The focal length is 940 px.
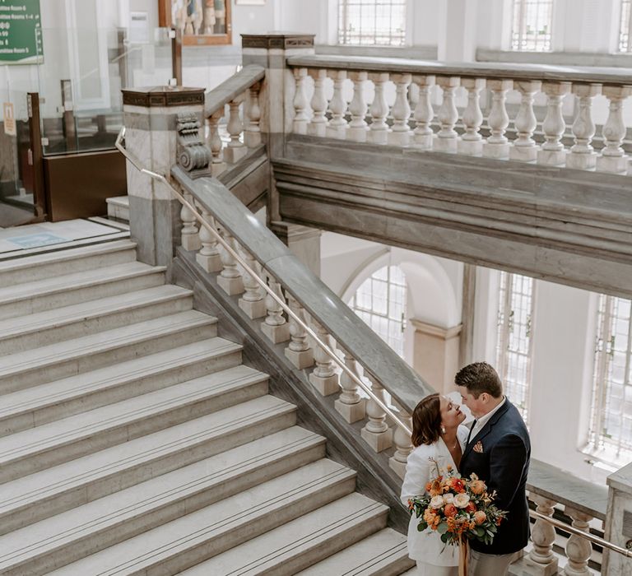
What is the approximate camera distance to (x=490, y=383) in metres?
4.82

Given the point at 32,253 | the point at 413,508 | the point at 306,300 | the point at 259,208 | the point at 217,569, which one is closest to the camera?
the point at 413,508

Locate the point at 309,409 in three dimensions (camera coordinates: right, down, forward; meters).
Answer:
(-0.05, 0.95, 7.41)

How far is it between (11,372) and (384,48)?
1151 centimetres

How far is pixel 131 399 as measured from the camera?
7.21 m

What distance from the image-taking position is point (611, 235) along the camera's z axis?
749cm

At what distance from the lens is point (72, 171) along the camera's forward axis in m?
10.1

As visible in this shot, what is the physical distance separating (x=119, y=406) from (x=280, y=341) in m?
1.43

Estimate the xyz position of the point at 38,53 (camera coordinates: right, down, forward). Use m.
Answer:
(-2.99, -2.52, 10.15)

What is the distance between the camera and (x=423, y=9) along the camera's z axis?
52.4 feet

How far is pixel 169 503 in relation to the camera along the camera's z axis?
20.8ft

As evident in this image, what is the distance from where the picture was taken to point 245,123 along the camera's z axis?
998cm

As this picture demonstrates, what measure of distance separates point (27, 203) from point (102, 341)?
124 inches

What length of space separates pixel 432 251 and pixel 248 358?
2.20 metres

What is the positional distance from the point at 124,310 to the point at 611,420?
10485 mm

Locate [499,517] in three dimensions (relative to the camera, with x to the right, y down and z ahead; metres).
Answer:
(0.89, 1.12, 4.60)

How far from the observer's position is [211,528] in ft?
20.6

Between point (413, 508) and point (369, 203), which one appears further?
point (369, 203)

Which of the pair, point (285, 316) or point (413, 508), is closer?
point (413, 508)

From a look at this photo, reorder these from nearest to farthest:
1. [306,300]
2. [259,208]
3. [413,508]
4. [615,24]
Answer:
[413,508]
[306,300]
[259,208]
[615,24]

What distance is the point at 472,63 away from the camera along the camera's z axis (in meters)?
8.38

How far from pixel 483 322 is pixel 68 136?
9.22m

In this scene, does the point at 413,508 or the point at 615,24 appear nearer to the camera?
the point at 413,508
